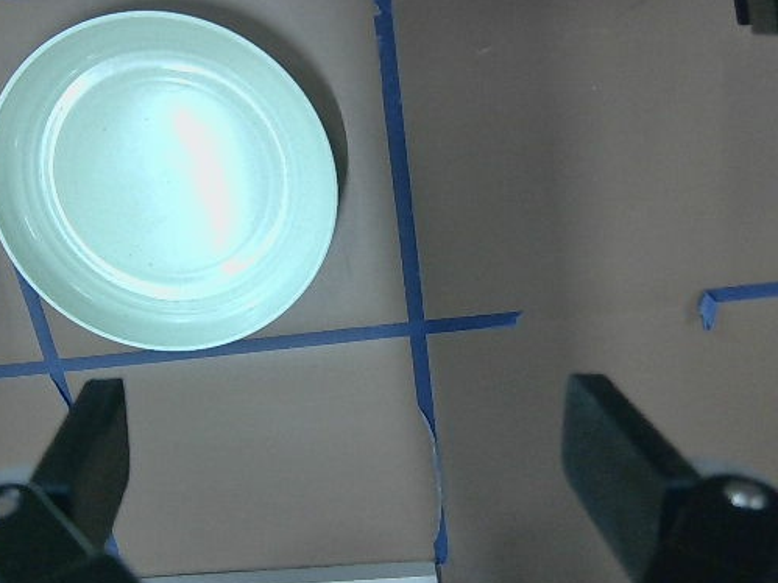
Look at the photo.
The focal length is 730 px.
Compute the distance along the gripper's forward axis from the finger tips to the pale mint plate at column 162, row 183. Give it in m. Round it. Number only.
0.26
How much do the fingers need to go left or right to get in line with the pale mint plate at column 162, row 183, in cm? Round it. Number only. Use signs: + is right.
-9
